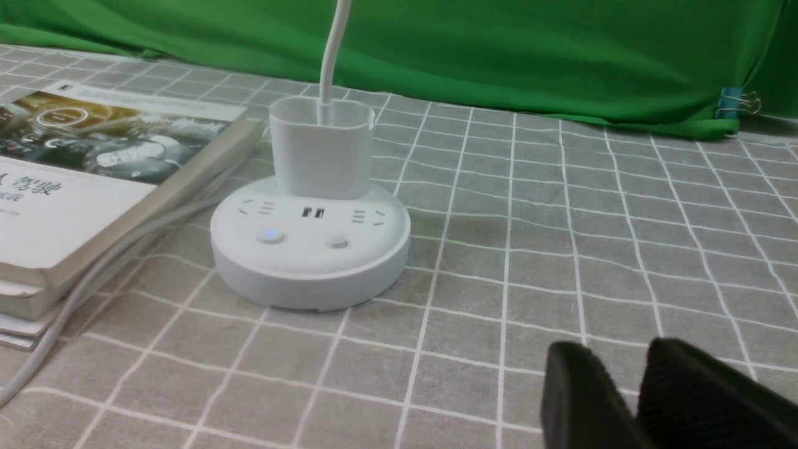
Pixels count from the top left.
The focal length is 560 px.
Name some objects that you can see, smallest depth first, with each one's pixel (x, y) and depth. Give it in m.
white round power strip: [271, 247], 0.353 m
white power adapter: [317, 233], 0.368 m
white cable: [326, 78], 0.379 m
book: [81, 167], 0.400 m
green cloth: [659, 67], 0.606 m
blue binder clip: [732, 101], 0.609 m

